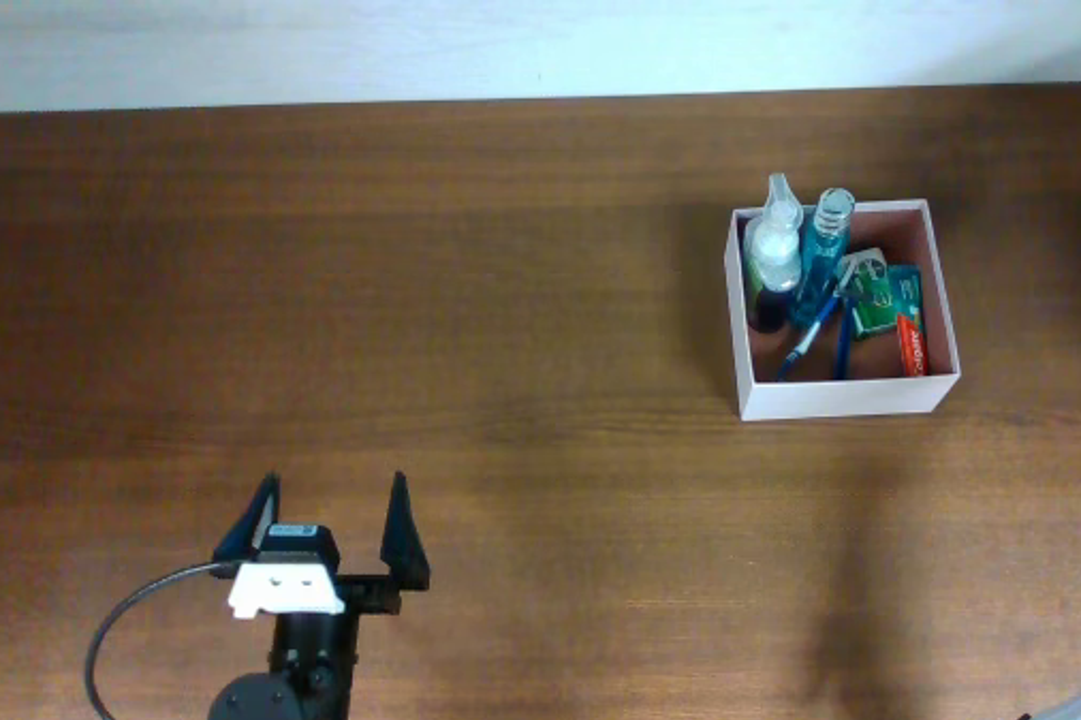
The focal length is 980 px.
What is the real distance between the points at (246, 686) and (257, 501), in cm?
16.9
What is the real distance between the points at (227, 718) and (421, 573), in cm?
17.3
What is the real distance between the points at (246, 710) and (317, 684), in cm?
7.8
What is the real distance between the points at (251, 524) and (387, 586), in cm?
10.8
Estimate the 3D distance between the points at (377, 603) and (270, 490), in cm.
13.4
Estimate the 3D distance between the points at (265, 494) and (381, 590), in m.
0.126
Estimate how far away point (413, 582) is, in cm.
71.4
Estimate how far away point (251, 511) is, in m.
0.713
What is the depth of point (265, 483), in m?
0.730
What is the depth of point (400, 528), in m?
0.697
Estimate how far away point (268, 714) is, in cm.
58.1
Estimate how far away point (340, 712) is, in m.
0.664
